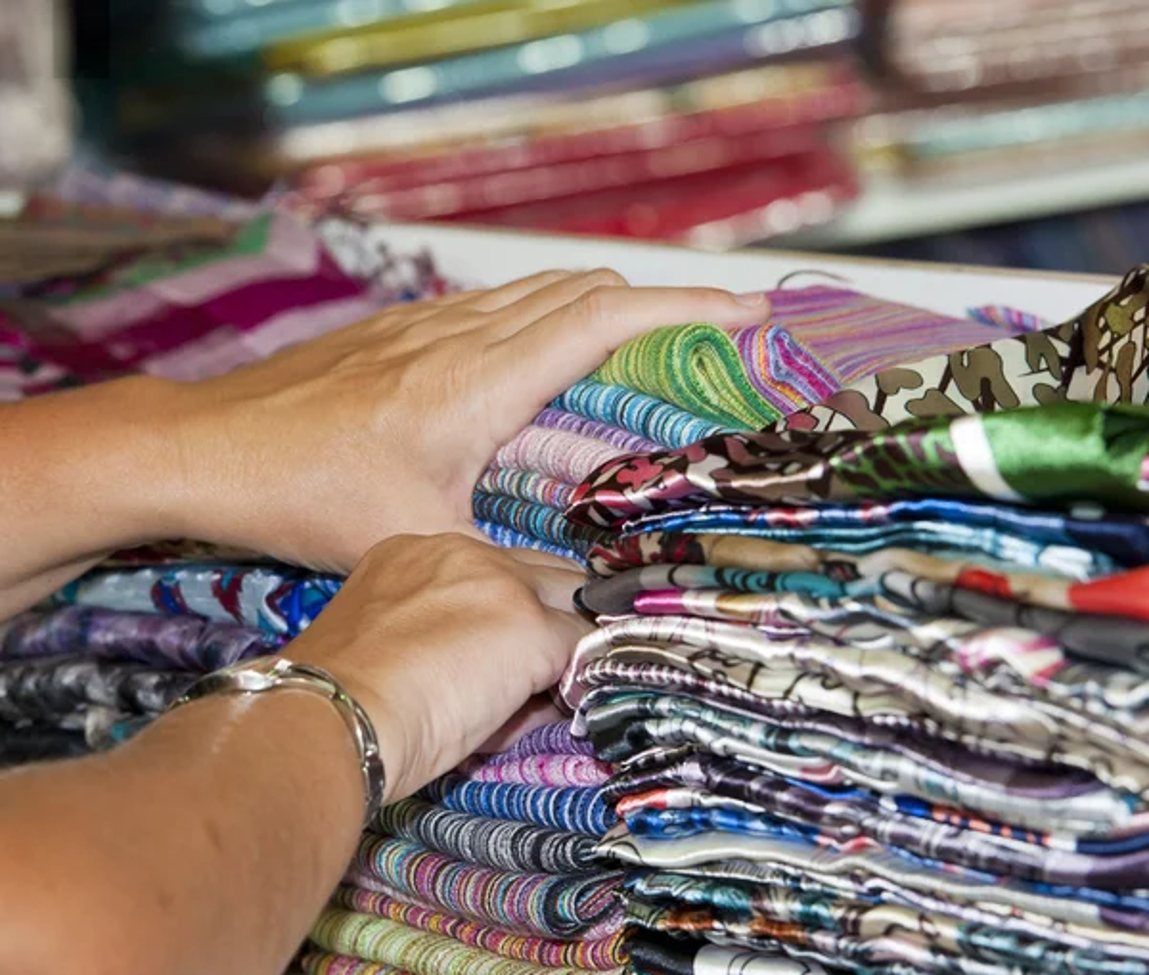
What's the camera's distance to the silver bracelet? 0.839m
